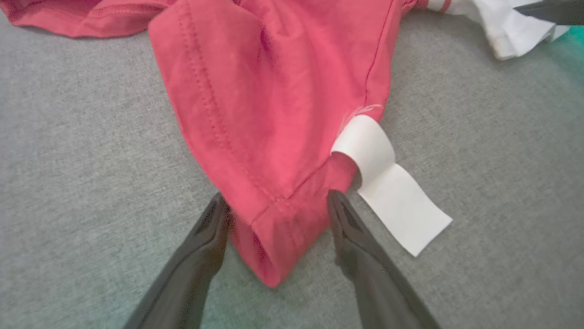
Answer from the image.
Please compute the straight-line distance between the point at 107,143 and the point at 21,47. [inches] Number only.

4

how far apart the point at 345,20 and the point at 84,88
[inches] Number only.

5

How far is the point at 84,88 from me, looking through this camera (inches)? Number only.

5

How far from the camera would you say the point at 507,203 is (inches)? Number only.

5

Need the closer of the point at 345,20 and the point at 107,143 to the camera.

point at 107,143

